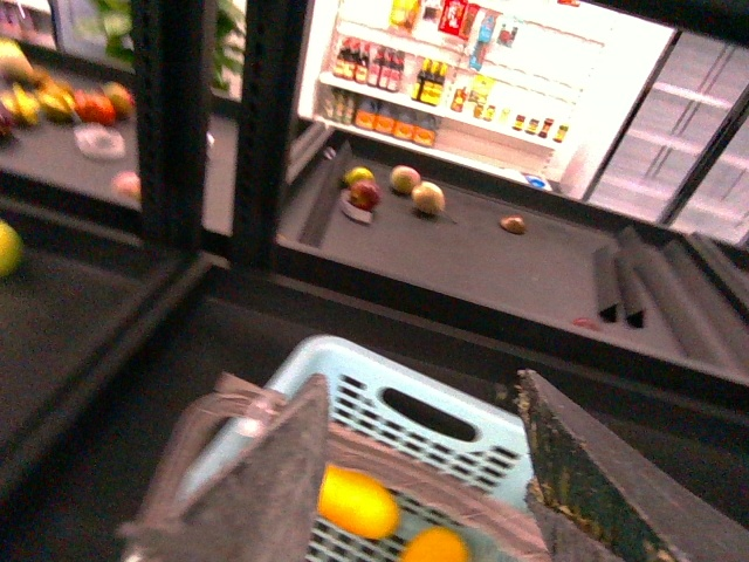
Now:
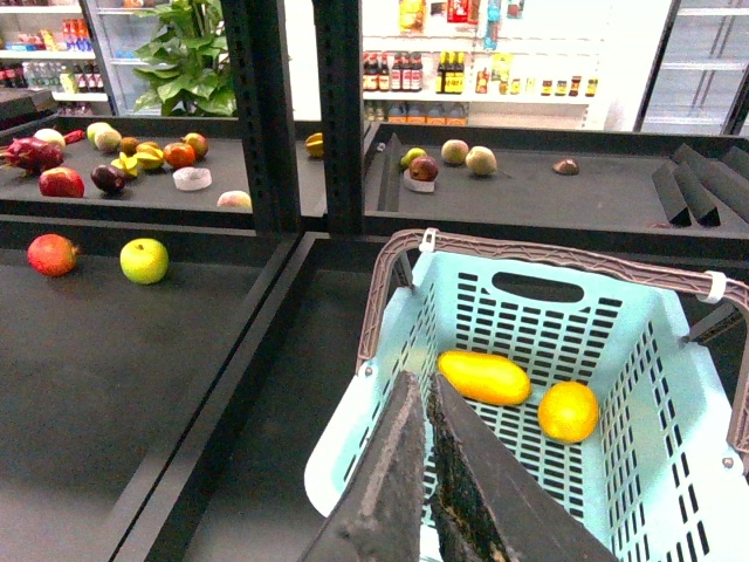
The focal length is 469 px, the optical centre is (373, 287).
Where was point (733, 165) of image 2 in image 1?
[669, 256]
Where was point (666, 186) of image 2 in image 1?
[603, 270]
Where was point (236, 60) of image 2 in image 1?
[142, 37]
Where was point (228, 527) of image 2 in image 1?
out of view
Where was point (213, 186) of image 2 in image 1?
[123, 160]
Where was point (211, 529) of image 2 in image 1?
out of view
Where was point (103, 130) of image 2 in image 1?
[8, 54]
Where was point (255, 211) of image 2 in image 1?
[145, 212]
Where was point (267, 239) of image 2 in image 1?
[150, 252]
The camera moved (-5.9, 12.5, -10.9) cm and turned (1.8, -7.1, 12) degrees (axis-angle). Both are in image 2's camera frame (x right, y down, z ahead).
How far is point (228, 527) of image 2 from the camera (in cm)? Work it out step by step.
Same point in image 1: out of view, so can't triangulate
Depth ≈ 47.5 cm
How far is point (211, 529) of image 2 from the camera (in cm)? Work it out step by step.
Same point in image 1: out of view, so can't triangulate
Depth ≈ 47.4 cm
